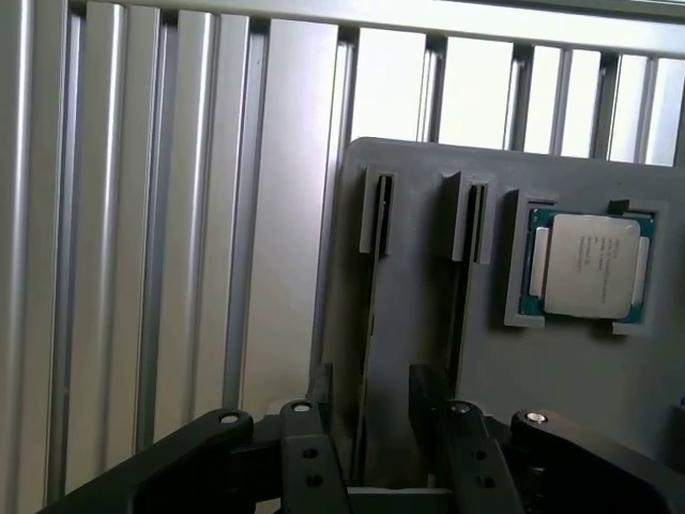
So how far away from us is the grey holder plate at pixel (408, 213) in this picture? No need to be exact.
Depth: 0.19 m.
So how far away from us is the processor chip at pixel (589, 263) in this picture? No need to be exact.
Depth: 0.17 m.
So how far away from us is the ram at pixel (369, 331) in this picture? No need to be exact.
Depth: 0.17 m.
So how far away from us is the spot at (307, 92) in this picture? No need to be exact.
Depth: 0.19 m.
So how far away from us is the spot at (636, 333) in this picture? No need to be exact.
Depth: 0.18 m.
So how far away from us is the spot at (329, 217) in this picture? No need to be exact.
Depth: 0.20 m.
